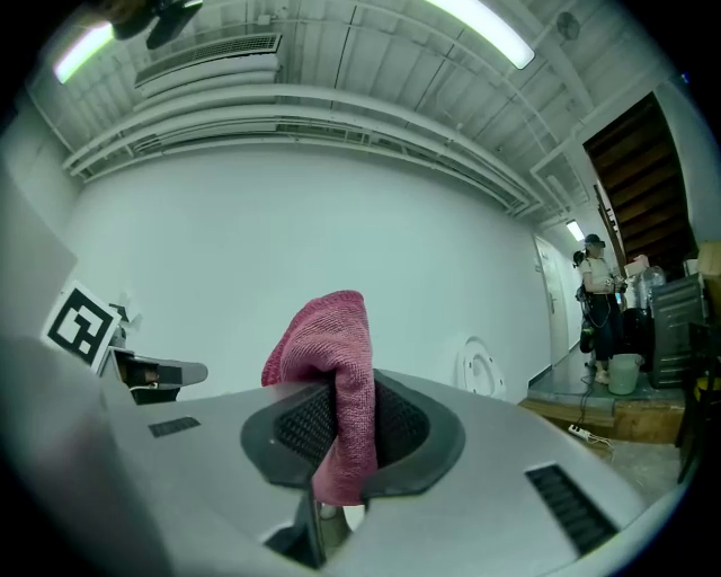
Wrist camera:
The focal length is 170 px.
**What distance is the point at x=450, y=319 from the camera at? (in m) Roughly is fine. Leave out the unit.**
1.16

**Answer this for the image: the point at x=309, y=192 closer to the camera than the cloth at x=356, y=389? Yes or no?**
no

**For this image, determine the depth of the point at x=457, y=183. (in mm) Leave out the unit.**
1676

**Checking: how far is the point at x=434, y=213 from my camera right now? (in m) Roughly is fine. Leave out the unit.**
1.39

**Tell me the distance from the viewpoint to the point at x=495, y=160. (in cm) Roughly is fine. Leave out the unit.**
116

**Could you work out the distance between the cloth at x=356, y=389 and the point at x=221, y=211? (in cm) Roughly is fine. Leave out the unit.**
137

